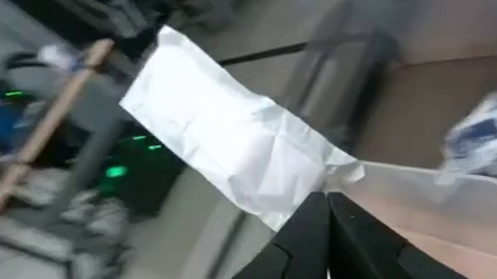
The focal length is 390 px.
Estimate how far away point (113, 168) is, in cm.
213.1
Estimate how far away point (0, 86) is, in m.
2.416
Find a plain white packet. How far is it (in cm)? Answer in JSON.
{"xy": [239, 138], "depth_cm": 13.5}
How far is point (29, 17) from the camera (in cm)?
256.8
